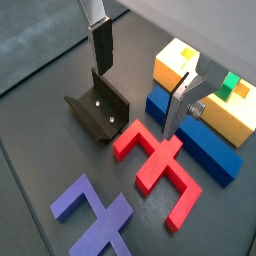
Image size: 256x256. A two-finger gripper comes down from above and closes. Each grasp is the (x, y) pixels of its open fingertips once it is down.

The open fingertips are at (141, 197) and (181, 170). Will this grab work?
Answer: Yes

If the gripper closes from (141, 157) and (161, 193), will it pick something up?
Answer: Yes

